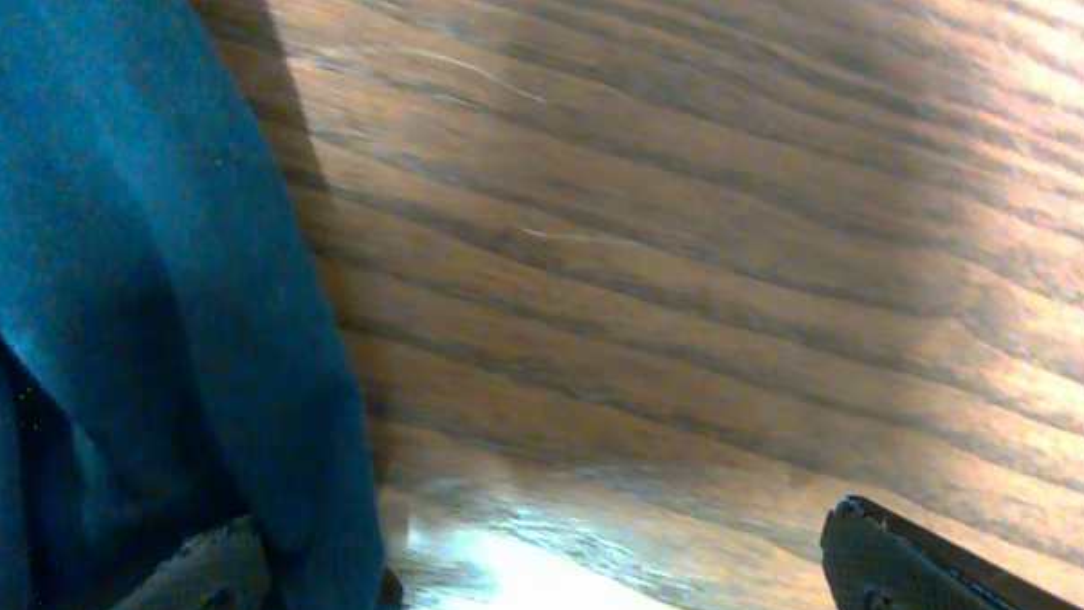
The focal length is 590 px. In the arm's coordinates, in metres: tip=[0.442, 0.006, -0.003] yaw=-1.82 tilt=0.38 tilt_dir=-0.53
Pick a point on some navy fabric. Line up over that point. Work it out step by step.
Navy fabric: pixel (156, 332)
Going straight down, the gripper lands at: (539, 507)
Offset right in the image: about -0.062 m
Offset up in the image: about 0.032 m
Image right, in the arm's axes = (cos(yaw), sin(yaw)) = (cos(-1.82), sin(-1.82)) = (-0.247, -0.969)
Image up, in the arm's axes = (-sin(yaw), cos(yaw)) = (0.969, -0.247)
Move = offset right * image right + offset up * image up = -0.062 * (-0.247, -0.969) + 0.032 * (0.969, -0.247) = (0.046, 0.052) m
Target = tip + move = (0.442, 0.006) + (0.046, 0.052) = (0.488, 0.058) m
Distance to move = sqrt(0.046^2 + 0.052^2) = 0.069 m
Lined up already (within 0.02 m)? 0.069 >= 0.02, so no
